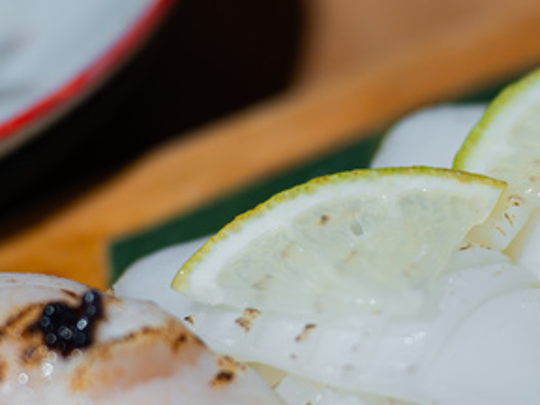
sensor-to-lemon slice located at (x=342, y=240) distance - 289 mm.
